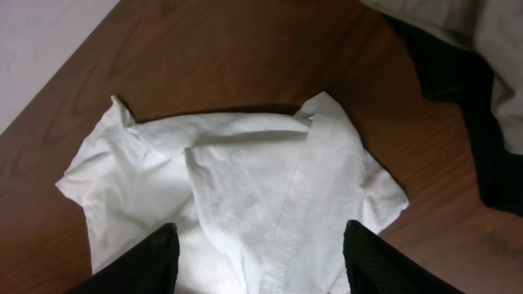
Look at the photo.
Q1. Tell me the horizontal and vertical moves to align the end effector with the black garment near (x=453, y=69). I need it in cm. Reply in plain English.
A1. Move 16.5 cm to the right and 3.7 cm up to align with the black garment near (x=453, y=69).

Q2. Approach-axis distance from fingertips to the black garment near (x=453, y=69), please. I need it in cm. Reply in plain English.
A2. Around 16.1 cm to go.

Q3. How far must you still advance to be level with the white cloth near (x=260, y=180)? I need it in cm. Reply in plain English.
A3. About 15.6 cm, forward only.

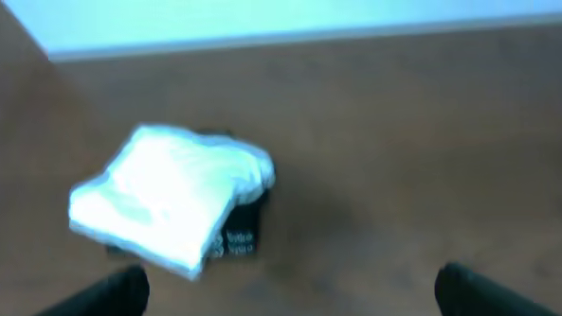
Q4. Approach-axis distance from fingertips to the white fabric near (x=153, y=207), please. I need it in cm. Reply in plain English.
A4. Around 28.0 cm to go.

